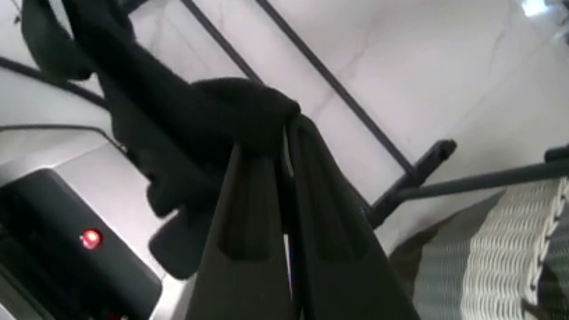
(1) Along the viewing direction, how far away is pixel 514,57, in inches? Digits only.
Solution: 48.2
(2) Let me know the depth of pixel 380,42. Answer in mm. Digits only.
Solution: 1123
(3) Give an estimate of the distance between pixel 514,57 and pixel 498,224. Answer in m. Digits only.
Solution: 0.673
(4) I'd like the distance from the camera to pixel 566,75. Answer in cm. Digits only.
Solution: 126.0
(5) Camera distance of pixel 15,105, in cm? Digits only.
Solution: 86.7
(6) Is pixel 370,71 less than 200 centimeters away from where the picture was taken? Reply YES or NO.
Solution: YES
